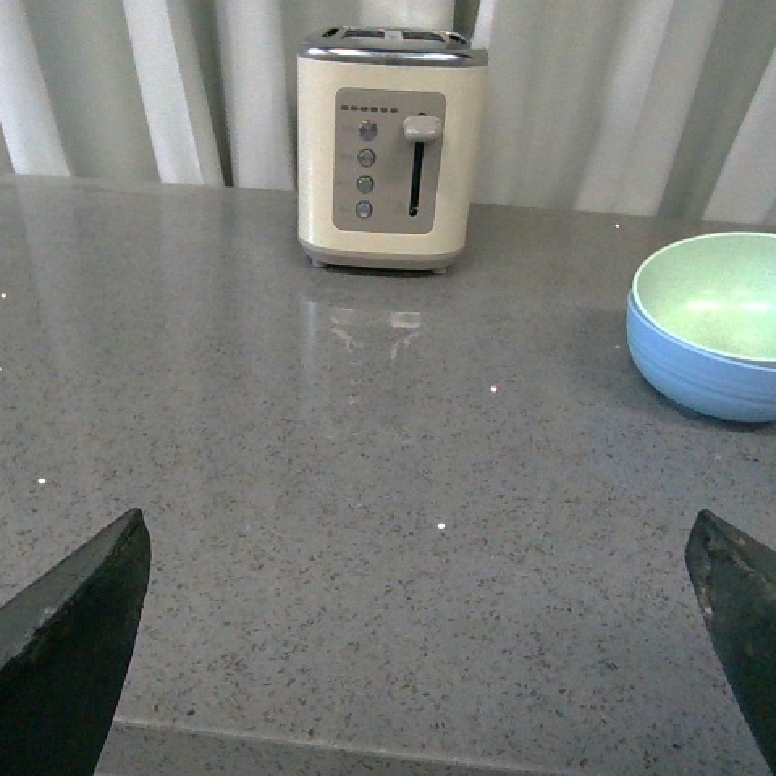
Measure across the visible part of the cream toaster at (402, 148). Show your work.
Actual size: about 14.8 cm
Edges: (297, 144), (475, 152)
Size in the image = sqrt((475 - 297)^2 + (152 - 144)^2) = 178 px
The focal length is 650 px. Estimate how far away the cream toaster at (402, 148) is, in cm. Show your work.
Depth = focal length * actual size / size in the image = 650 * 14.8 / 178 = 54.0 cm
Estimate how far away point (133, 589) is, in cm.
9.3
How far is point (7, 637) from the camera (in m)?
0.07
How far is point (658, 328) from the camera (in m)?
0.39
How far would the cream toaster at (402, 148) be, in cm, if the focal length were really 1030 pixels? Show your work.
Depth = focal length * actual size / size in the image = 1030 * 14.8 / 178 = 85.6 cm
